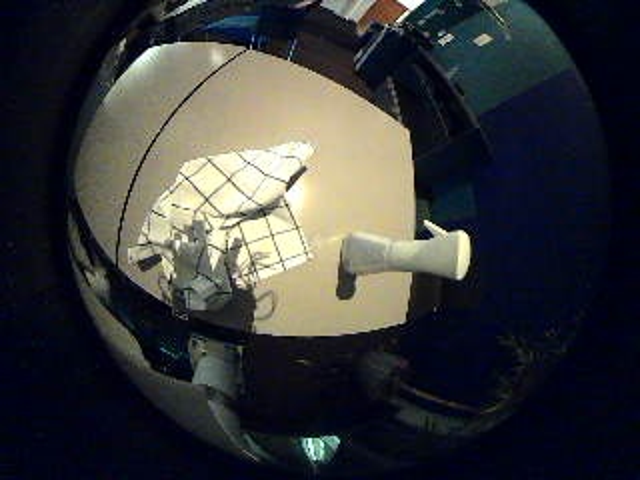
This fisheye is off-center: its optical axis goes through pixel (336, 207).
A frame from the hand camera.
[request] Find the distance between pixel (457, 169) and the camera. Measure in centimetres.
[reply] 109.1cm.
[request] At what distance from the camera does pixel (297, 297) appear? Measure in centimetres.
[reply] 28.1cm.
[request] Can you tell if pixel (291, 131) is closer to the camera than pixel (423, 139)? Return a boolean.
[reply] True
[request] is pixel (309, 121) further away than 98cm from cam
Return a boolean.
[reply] False
